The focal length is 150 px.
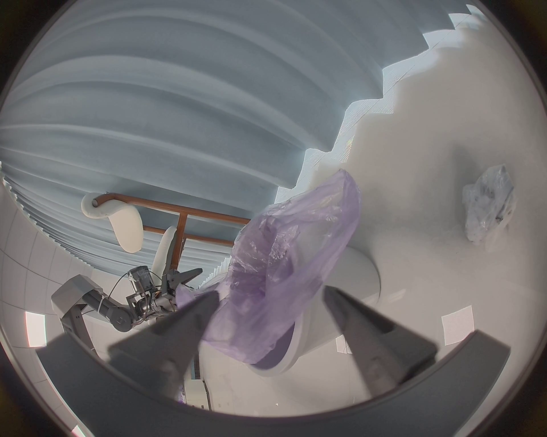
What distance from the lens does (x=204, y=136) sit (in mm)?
374

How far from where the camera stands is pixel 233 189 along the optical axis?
1.899 ft

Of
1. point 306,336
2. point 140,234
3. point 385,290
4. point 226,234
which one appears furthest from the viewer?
point 226,234

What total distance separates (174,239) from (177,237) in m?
0.045

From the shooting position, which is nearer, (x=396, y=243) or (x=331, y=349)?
(x=396, y=243)

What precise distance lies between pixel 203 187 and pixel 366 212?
0.543 metres

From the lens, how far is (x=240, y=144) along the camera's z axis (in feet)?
1.386

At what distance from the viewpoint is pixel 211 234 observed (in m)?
0.828

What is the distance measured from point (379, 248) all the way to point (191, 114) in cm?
59.4

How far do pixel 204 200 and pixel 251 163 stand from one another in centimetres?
24.9

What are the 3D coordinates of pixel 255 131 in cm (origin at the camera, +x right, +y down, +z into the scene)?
(-5.7, -28.1, 43.1)

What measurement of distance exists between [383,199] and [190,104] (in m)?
0.569

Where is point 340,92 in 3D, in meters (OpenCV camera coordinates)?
(0.197, -0.371, 0.326)

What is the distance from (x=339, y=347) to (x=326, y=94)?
2.262 feet

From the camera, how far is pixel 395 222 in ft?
0.821

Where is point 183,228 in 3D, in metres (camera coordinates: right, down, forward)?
(-0.358, 0.039, 0.529)

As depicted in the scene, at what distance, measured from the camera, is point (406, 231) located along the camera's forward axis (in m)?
0.227

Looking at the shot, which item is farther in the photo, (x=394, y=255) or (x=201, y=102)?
(x=201, y=102)

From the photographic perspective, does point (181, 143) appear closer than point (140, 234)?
Yes

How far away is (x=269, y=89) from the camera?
28.9 centimetres

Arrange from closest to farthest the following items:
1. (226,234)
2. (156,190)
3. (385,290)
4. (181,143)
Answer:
1. (385,290)
2. (181,143)
3. (156,190)
4. (226,234)

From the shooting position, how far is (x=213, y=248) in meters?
0.961

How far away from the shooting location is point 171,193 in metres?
0.503
